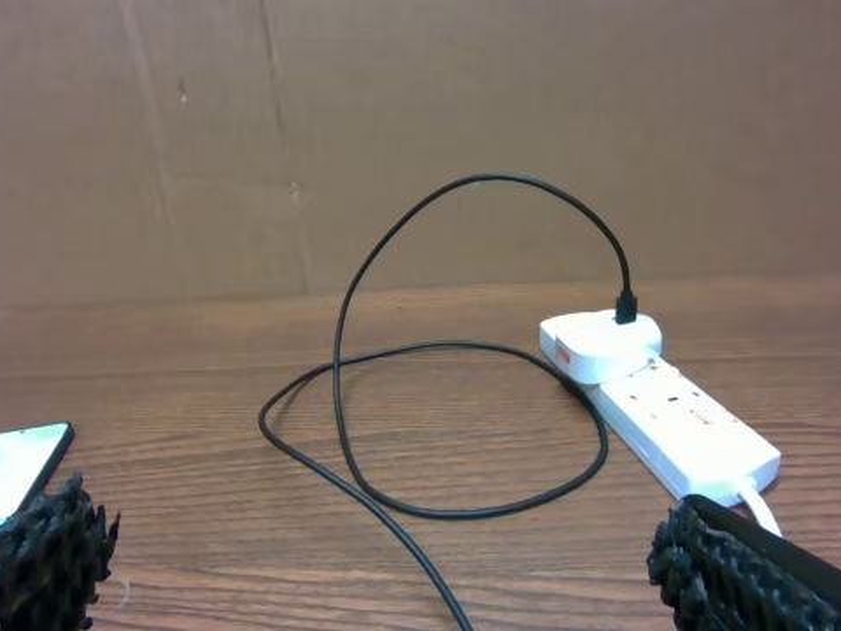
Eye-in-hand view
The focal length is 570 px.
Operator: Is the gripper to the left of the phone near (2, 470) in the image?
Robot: nope
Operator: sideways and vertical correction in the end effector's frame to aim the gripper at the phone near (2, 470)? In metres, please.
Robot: left by 0.278 / down by 0.194
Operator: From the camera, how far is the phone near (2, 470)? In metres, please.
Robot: 0.396
